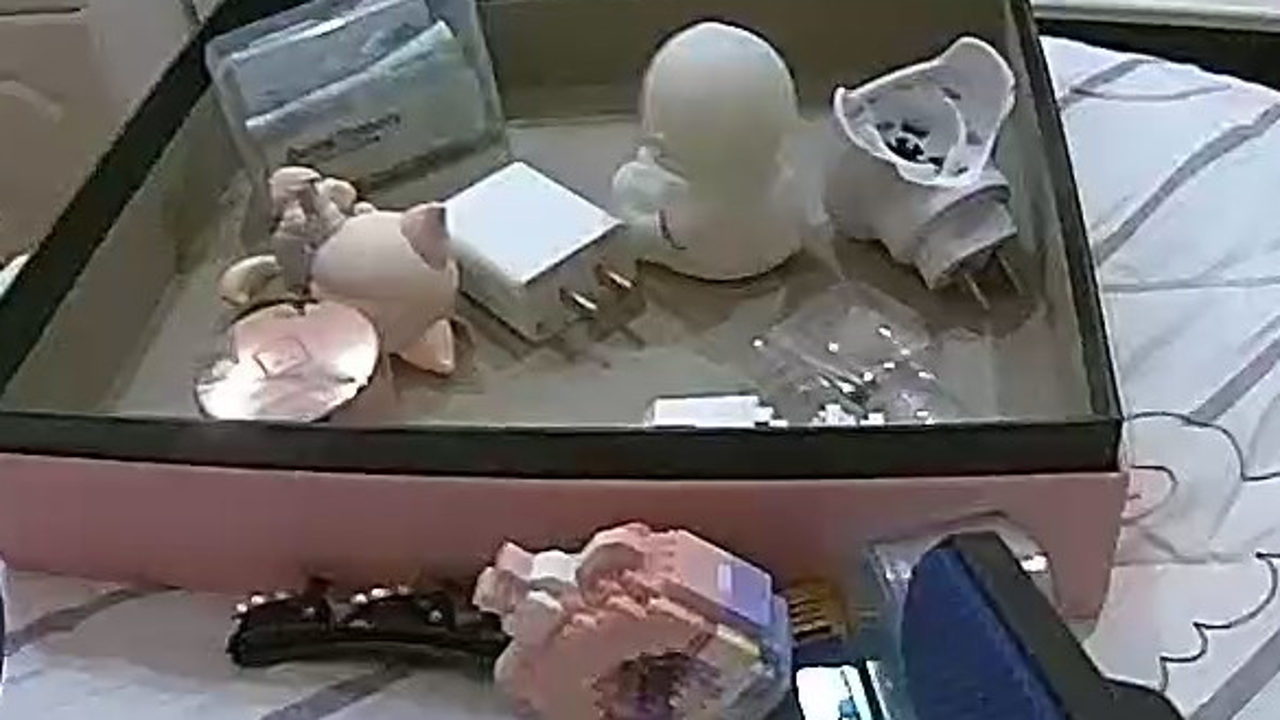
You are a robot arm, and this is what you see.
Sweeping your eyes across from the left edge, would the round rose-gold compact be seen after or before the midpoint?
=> Before
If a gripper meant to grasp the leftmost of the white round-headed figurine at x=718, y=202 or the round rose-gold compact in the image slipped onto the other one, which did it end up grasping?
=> The white round-headed figurine
